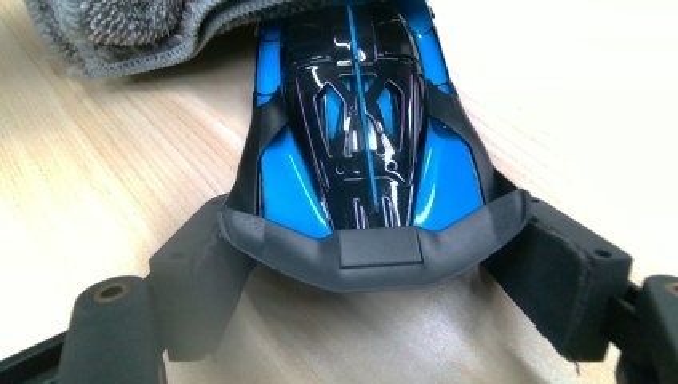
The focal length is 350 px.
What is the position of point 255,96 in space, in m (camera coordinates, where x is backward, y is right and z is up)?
(-0.100, -0.024, 0.027)

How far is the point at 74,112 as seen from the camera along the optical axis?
0.14m

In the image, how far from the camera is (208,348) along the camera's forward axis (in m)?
0.07

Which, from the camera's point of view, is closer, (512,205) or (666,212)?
(512,205)

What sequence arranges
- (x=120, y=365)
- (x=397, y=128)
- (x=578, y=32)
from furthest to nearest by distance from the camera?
(x=578, y=32)
(x=397, y=128)
(x=120, y=365)

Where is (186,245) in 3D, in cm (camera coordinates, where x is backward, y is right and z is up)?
(-6.6, -2.9, -1.0)

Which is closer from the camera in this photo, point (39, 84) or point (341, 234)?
point (341, 234)

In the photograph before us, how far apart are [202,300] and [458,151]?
6.7 cm

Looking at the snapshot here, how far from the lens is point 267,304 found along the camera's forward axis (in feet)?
0.32

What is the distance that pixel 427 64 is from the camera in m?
0.10

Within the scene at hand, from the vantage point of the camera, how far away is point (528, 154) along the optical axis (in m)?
0.12

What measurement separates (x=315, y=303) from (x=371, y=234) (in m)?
0.04

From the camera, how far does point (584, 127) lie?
0.423 ft

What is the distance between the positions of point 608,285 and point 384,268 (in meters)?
0.04

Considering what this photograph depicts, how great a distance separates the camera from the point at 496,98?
0.14 metres

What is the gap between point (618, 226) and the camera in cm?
10.9

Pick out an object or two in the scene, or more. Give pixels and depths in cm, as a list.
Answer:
- car (360, 136): 9.0 cm
- cloth (120, 28): 11.7 cm

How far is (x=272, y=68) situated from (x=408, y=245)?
2.85 inches
